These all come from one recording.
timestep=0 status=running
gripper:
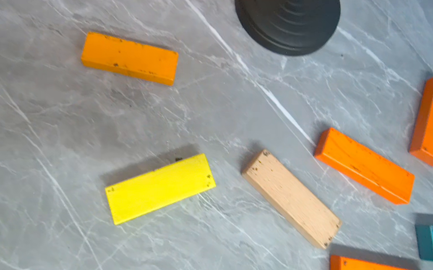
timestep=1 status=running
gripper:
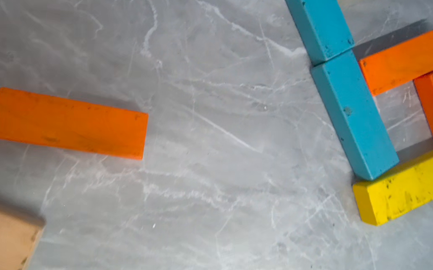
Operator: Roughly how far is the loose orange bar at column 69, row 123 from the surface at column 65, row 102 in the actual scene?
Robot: 1.2 cm
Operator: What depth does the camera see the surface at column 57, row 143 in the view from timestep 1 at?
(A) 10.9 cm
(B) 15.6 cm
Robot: (B) 15.6 cm
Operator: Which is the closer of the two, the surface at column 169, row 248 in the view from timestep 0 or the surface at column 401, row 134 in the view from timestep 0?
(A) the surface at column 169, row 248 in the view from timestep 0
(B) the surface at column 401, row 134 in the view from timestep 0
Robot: (A) the surface at column 169, row 248 in the view from timestep 0
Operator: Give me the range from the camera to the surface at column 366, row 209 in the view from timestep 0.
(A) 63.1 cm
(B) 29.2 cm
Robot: (B) 29.2 cm
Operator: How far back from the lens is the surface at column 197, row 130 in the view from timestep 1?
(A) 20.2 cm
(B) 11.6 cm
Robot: (A) 20.2 cm
